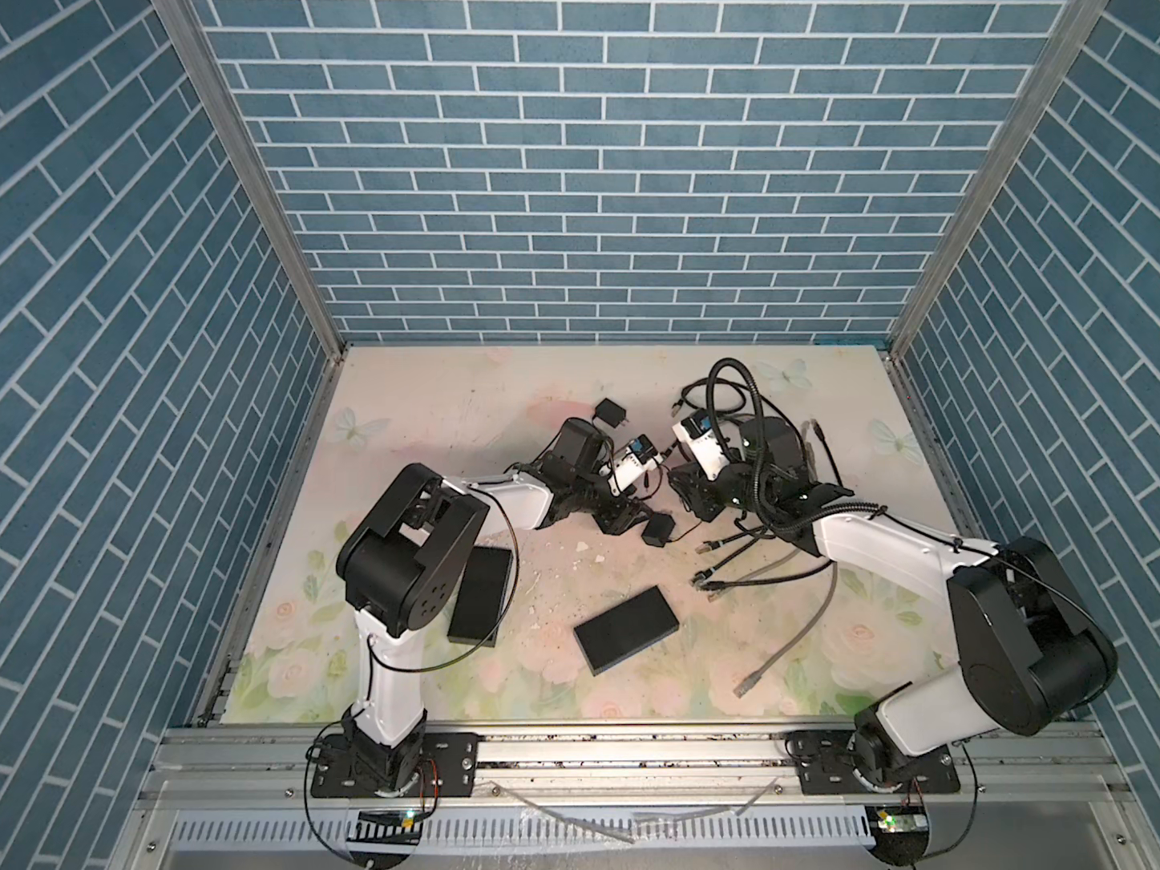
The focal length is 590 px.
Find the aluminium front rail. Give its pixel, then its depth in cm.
(651, 766), 76.1 cm
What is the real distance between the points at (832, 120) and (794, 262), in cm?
27.1
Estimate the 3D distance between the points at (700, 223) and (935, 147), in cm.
38.9
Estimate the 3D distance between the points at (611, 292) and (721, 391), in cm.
29.3
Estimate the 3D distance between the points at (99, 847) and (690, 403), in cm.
100.3
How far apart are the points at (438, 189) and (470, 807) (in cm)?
91.0
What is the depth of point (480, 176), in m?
0.98
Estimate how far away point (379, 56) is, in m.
0.84
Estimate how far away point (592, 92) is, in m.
0.88
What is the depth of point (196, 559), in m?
0.84
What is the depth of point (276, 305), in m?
1.07
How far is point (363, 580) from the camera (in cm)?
52.4
